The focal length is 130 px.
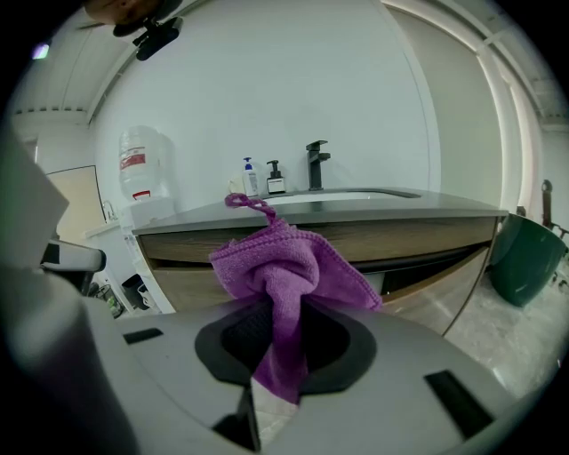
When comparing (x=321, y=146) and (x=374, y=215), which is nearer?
(x=374, y=215)

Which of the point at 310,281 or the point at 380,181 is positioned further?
the point at 380,181

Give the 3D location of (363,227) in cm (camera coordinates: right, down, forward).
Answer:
(8.4, -0.1, 13.4)

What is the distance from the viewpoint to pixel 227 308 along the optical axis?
0.072 meters

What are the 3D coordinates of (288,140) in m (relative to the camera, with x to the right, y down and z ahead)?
(0.014, -0.381, 0.526)

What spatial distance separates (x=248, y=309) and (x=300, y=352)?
6.2 centimetres

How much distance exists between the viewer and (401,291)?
0.140 meters

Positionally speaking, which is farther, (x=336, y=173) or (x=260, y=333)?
(x=336, y=173)

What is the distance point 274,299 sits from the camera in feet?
0.290

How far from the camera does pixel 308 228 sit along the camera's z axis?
14.4 cm

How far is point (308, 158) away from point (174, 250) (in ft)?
1.724

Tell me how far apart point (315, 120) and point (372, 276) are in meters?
0.620

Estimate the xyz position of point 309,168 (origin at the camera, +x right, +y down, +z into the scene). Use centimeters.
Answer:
(9.8, -23.8, 50.5)

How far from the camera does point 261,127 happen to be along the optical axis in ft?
1.708

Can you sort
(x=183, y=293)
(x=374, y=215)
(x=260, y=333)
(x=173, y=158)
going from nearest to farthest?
1. (x=260, y=333)
2. (x=374, y=215)
3. (x=183, y=293)
4. (x=173, y=158)

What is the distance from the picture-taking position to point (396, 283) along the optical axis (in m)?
0.155

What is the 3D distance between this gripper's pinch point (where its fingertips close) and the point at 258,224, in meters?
0.074

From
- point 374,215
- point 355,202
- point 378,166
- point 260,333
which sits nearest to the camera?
point 260,333

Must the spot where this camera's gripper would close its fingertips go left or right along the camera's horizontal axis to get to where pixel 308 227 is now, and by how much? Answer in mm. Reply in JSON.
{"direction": "right", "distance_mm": 31}

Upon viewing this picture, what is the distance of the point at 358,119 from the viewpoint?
1.472 feet

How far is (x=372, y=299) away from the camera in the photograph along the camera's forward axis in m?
0.094

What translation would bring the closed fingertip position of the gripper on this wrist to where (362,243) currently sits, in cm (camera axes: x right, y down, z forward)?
(9.5, -3.5, 3.5)

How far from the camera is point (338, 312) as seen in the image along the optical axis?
0.227 feet

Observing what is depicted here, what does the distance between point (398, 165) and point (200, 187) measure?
1.020 m

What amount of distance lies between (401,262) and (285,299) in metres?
0.166

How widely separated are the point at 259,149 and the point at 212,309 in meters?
0.640

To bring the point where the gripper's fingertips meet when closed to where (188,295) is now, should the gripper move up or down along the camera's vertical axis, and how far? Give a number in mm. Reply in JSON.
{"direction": "down", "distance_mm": 85}
